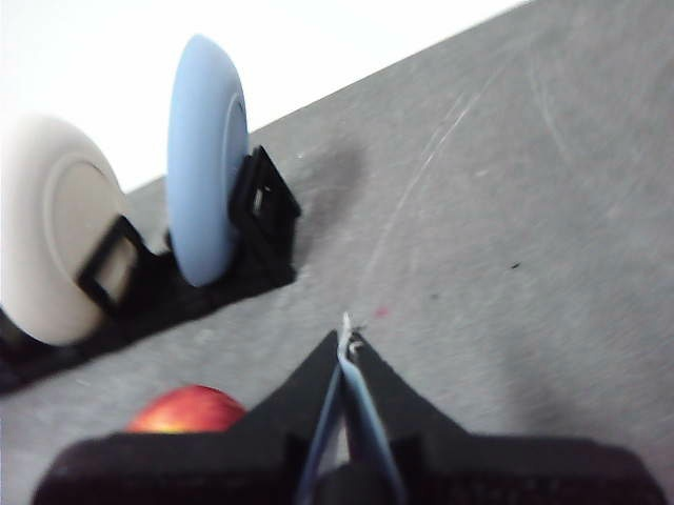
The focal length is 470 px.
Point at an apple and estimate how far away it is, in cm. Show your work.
Pixel: (195, 407)
Opposite edges: (141, 411), (242, 406)
Apparent size = sqrt((242 - 141)^2 + (411 - 406)^2) = 101 px
Real size: about 5.1 cm
Depth = focal length * real size / apparent size = 470 * 5.1 / 101 = 23.7 cm
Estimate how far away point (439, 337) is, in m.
0.278
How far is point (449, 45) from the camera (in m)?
0.665
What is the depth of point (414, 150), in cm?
47.2
